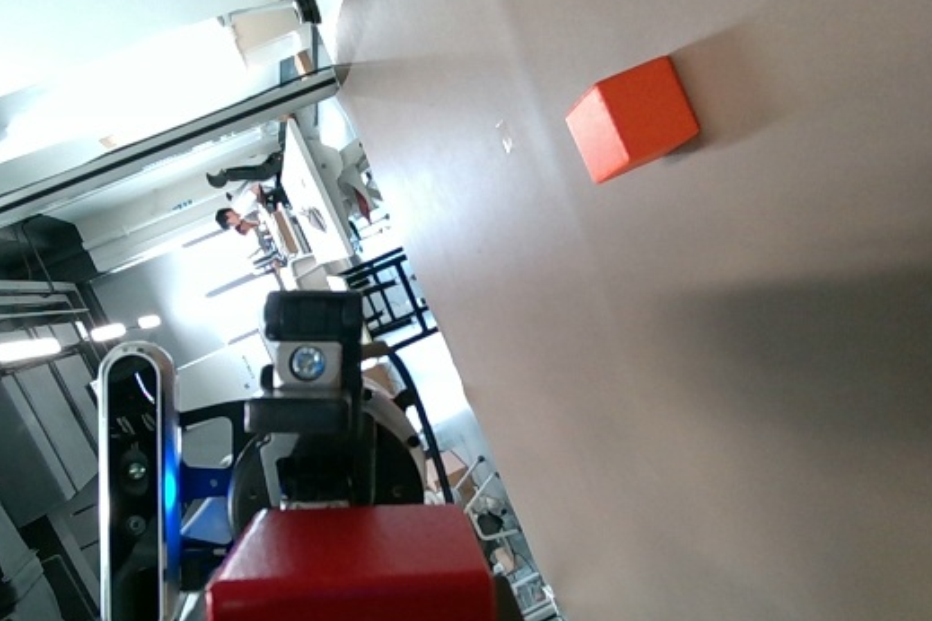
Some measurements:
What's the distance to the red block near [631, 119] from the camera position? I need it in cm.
about 39.0 cm

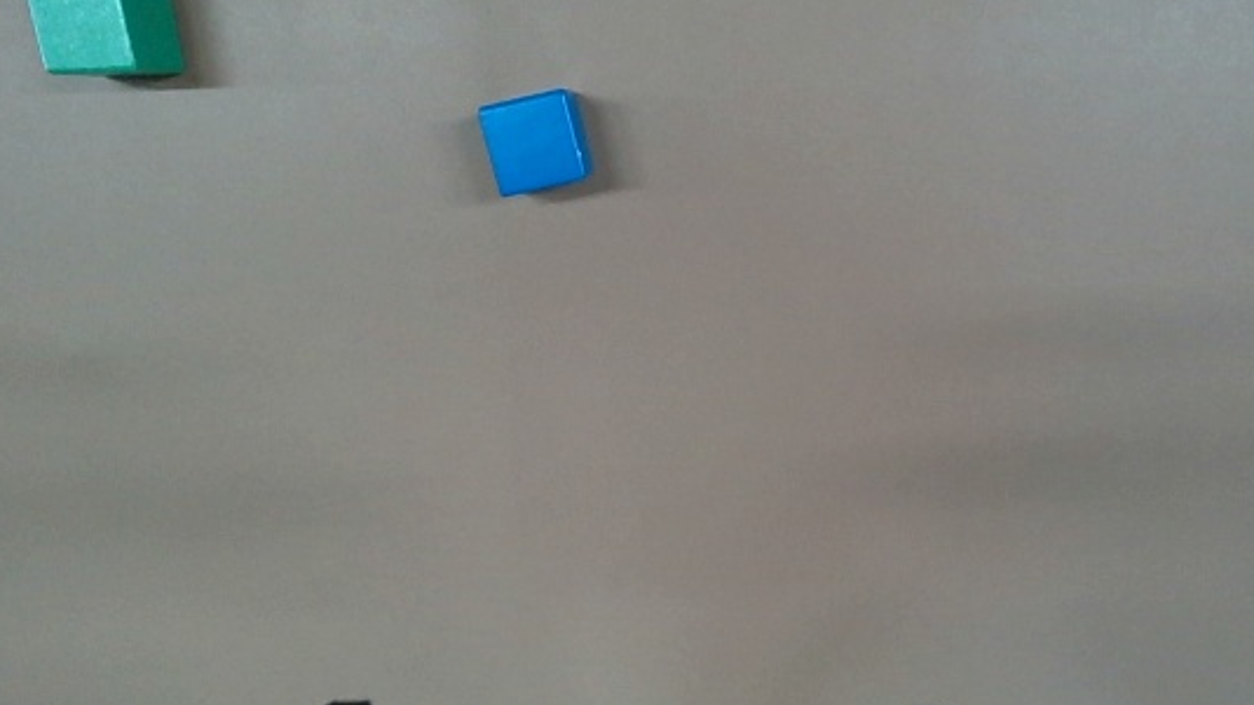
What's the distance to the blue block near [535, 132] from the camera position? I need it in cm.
about 49.4 cm

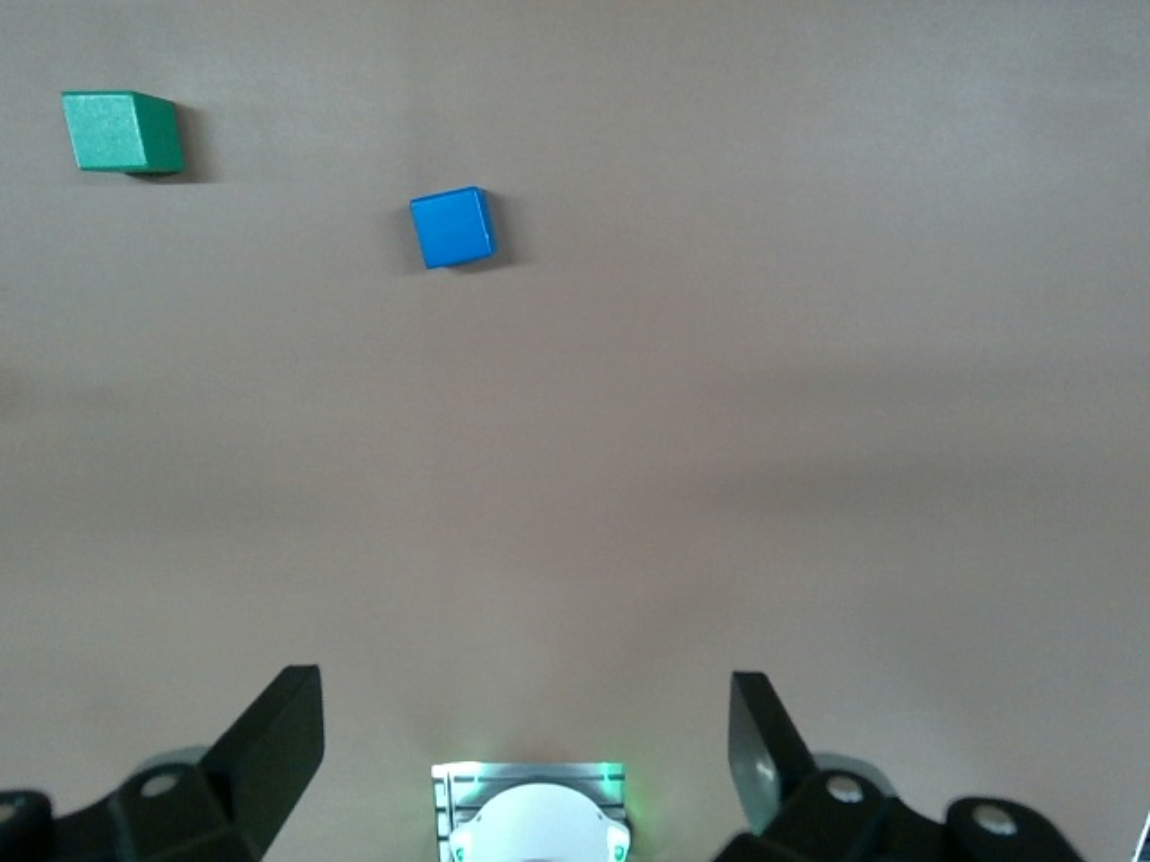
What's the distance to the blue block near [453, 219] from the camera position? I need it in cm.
about 49.4 cm

